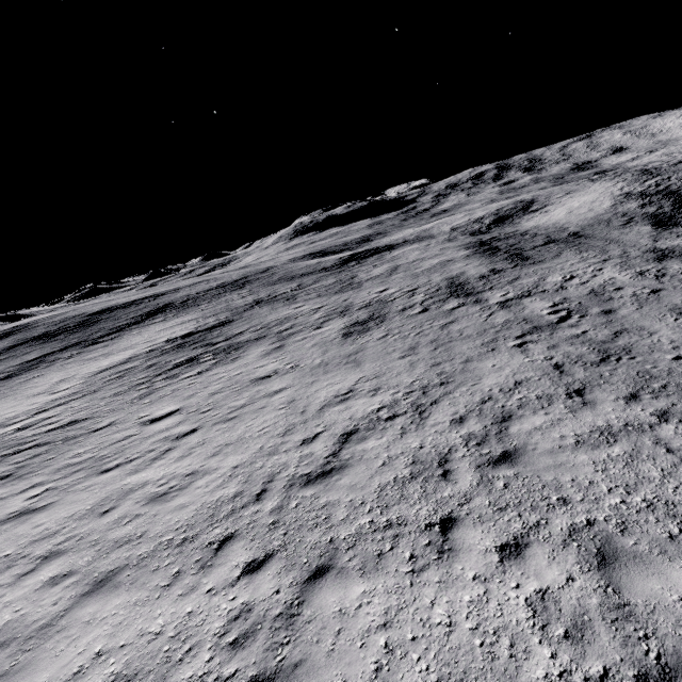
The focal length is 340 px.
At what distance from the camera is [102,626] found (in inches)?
207

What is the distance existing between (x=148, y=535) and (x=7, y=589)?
251cm

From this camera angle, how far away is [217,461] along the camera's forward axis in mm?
9734

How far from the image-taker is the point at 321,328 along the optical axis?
2280cm

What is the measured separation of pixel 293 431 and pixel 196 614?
5617 mm

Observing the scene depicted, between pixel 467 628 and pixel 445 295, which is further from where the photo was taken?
pixel 445 295

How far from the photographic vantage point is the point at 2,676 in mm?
4805

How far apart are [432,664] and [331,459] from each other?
16.0 feet

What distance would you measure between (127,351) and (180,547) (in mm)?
30286

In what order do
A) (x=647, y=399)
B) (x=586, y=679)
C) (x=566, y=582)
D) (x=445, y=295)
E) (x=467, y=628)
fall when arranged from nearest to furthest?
1. (x=586, y=679)
2. (x=467, y=628)
3. (x=566, y=582)
4. (x=647, y=399)
5. (x=445, y=295)

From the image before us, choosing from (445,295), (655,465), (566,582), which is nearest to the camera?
(566,582)

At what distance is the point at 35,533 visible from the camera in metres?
8.23

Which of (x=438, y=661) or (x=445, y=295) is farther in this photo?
(x=445, y=295)

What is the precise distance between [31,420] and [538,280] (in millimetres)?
30399

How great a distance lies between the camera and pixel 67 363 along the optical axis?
3256cm

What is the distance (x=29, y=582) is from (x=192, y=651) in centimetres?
457

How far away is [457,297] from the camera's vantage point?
2173 cm

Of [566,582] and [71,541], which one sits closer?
[566,582]

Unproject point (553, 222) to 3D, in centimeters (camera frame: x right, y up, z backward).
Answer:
(2451, 1370, -3931)

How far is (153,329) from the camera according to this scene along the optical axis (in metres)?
38.2

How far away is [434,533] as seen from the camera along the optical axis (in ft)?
18.6

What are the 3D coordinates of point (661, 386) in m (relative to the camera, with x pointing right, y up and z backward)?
(8.06, -1.14, -8.59)

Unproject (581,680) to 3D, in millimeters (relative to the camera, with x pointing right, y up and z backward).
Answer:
(2436, -3441, -3457)
